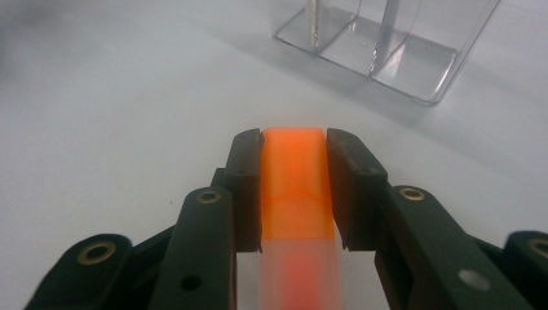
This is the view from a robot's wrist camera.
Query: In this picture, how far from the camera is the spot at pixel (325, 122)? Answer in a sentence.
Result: From where the picture was taken, the spot at pixel (325, 122) is about 167 millimeters away.
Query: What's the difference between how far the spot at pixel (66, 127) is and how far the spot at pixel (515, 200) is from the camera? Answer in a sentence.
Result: Subtracting the depth of the spot at pixel (515, 200) from that of the spot at pixel (66, 127) gives 48 millimeters.
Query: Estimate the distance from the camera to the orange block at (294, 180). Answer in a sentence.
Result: Along the camera's viewing axis, the orange block at (294, 180) is 85 millimeters out.
